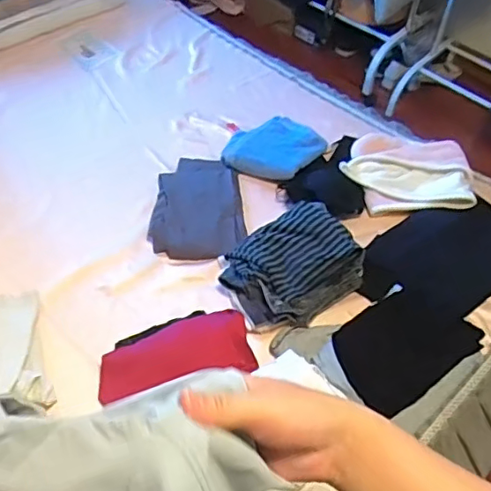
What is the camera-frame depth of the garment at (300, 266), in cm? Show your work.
Edge pixels: (238, 308), (349, 231)
Physical size across the line of sight ≈ 26.5 cm
Size in the image = √((349 - 238)² + (308 - 231)²) = 135 px
Focal length ≈ 580 px
Depth = focal length · physical size / size in the image = 580 · 26.5 / 135 = 113.9 cm
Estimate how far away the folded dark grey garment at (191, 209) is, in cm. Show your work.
Edge pixels: (194, 158), (194, 261)
Physical size across the line of sight ≈ 22.7 cm
Size in the image = 261 - 158 = 103 px
Depth = focal length · physical size / size in the image = 580 · 22.7 / 103 = 127.8 cm
